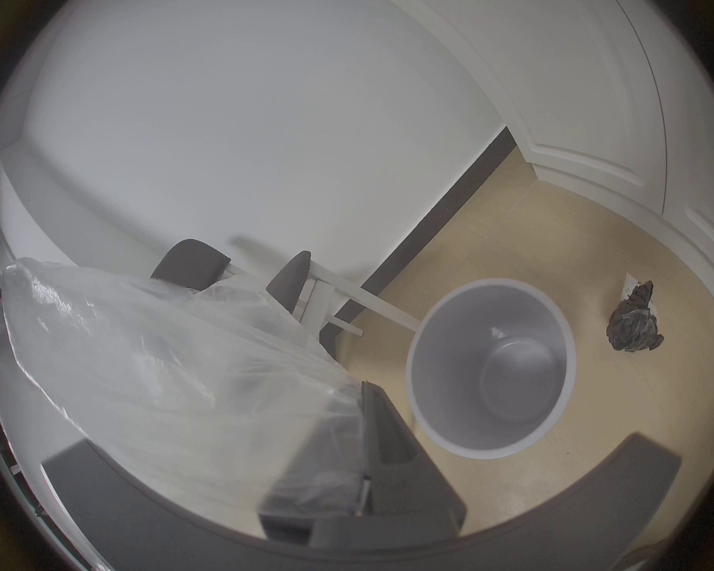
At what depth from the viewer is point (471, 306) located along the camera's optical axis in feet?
0.970

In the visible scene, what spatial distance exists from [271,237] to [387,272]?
48.4cm

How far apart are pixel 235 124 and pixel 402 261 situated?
2.549 feet

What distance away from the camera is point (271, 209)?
2.049 ft

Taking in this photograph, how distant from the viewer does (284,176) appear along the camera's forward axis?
0.569 metres

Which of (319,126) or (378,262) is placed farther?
(378,262)

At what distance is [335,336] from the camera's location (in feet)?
3.344

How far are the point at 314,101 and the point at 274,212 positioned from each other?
1.246ft

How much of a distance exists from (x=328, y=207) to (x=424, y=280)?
1.400 ft

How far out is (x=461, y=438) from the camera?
8.08 inches

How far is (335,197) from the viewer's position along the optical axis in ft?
2.080

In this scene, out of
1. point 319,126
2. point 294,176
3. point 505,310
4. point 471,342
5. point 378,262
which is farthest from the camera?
point 378,262

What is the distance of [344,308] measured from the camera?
36.42 inches

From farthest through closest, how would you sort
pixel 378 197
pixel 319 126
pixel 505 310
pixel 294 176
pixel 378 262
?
1. pixel 378 262
2. pixel 378 197
3. pixel 294 176
4. pixel 319 126
5. pixel 505 310

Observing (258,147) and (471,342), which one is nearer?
(471,342)

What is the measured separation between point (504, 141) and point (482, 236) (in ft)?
1.388

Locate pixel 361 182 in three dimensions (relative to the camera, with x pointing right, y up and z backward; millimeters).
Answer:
(14, 340, -614)

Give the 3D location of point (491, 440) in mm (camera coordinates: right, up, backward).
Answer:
(181, -210, -193)

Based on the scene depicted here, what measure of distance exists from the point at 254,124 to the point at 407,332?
829mm

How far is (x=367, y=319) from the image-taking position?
87.8 centimetres

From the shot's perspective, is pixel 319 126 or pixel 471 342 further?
pixel 319 126

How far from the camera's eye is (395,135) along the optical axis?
531mm

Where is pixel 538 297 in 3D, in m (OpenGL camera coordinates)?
(0.210, -0.014, -0.181)
